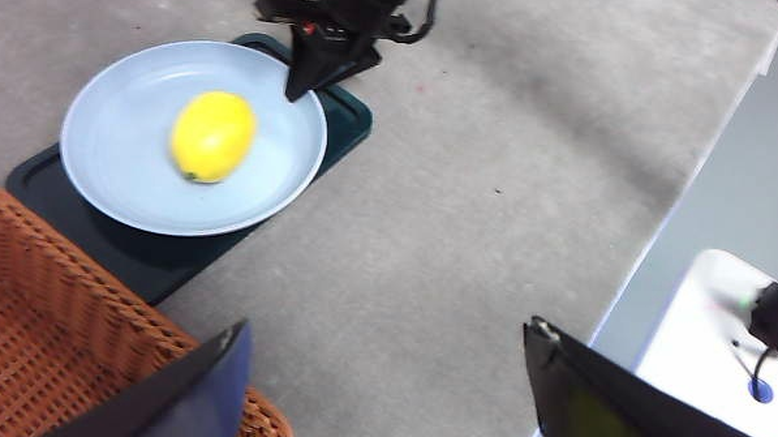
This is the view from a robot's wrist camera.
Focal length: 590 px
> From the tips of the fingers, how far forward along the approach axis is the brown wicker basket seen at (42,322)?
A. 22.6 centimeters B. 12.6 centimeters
A.
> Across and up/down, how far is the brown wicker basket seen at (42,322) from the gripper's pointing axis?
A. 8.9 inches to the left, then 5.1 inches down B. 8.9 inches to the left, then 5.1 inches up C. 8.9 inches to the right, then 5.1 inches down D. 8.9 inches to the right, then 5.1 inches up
A.
